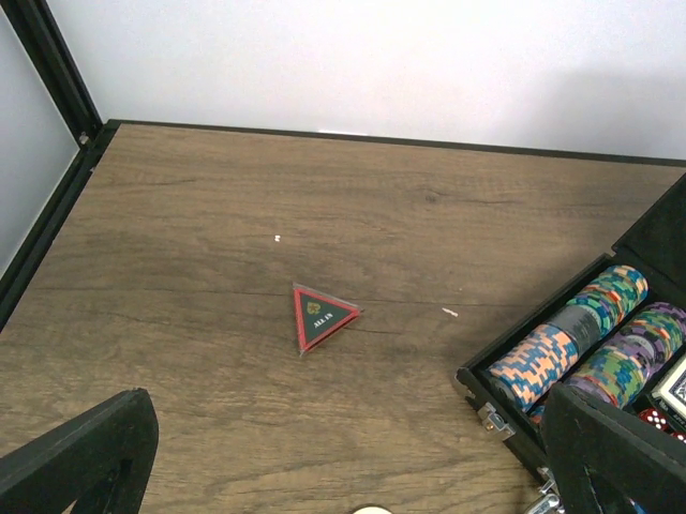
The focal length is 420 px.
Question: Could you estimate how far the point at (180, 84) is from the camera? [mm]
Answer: 504

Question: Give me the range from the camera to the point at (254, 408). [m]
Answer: 0.323

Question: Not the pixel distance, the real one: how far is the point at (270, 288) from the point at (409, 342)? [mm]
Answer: 135

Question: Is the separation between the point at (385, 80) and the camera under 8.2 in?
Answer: Nope

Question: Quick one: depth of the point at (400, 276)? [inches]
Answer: 16.0

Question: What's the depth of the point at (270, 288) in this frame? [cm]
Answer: 38.8

